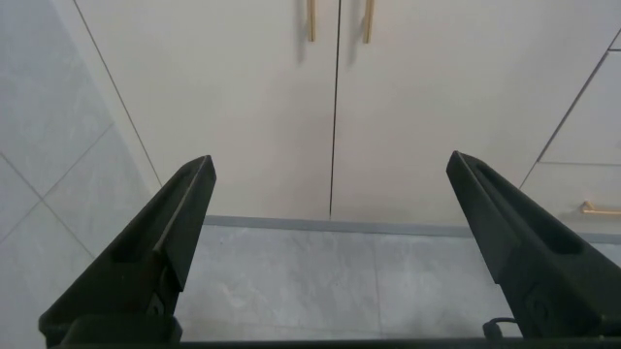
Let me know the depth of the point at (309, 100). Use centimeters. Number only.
55.2
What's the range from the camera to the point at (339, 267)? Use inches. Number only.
31.8
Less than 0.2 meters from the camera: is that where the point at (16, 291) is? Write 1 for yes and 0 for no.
0
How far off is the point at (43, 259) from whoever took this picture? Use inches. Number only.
19.1
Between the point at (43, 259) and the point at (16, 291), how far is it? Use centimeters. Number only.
5.2
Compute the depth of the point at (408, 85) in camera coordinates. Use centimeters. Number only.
52.4
